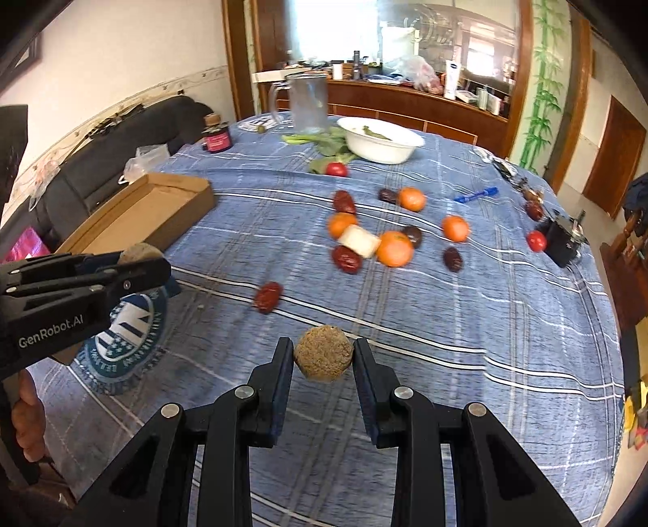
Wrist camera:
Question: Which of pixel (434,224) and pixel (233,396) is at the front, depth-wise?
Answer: pixel (233,396)

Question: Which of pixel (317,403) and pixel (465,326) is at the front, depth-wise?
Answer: pixel (317,403)

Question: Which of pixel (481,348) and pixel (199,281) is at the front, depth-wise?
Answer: pixel (481,348)

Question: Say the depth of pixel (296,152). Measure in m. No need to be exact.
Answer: approximately 0.41 meters

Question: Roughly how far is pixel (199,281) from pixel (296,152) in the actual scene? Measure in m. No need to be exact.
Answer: approximately 0.31 meters

